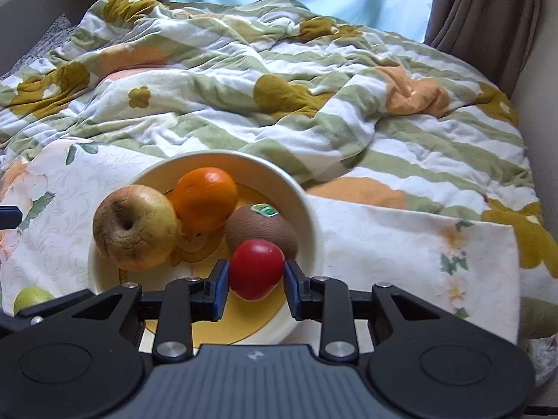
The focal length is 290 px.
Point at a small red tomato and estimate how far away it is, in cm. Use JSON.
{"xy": [255, 264], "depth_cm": 13.4}
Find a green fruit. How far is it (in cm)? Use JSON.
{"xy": [32, 295], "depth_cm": 18.1}
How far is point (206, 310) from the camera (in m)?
0.097
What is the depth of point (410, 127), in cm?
58.7
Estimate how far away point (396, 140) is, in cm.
57.2
